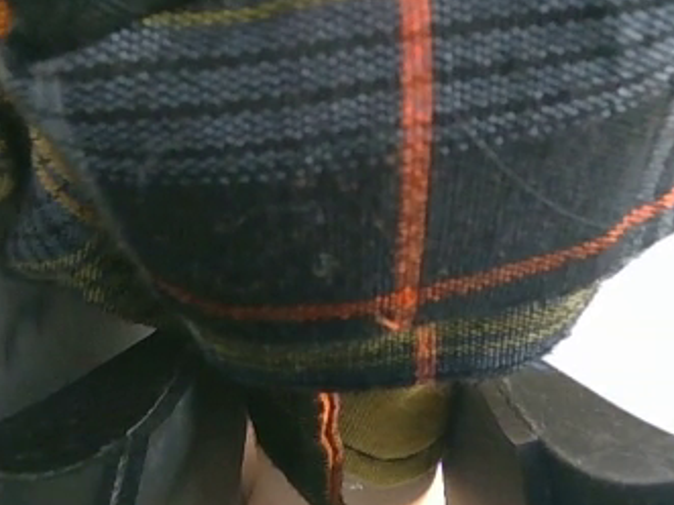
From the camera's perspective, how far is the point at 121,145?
74 mm

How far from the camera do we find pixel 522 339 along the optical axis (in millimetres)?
109

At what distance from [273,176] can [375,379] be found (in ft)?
0.12

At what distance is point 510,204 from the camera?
0.288 feet

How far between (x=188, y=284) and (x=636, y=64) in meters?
0.05

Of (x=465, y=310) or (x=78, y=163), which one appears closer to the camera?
(x=78, y=163)

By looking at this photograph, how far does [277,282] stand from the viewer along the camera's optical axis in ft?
0.29

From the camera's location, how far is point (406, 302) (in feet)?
0.31

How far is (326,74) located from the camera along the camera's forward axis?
74mm

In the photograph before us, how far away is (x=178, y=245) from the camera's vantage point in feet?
0.28

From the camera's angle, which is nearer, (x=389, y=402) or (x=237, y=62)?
(x=237, y=62)

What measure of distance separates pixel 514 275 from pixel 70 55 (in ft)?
0.19

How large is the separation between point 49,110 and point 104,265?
3.7 cm

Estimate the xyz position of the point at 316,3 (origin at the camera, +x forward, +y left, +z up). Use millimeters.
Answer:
(73, 2, 23)

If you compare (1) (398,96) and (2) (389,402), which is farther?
(2) (389,402)

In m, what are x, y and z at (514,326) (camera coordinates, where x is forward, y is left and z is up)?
(0.106, -0.023, -0.010)

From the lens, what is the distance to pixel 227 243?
0.274 ft

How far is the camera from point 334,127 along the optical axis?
0.08 metres

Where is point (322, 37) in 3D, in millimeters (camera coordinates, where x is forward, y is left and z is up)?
(73, 1, 20)

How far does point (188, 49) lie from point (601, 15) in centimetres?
4.0
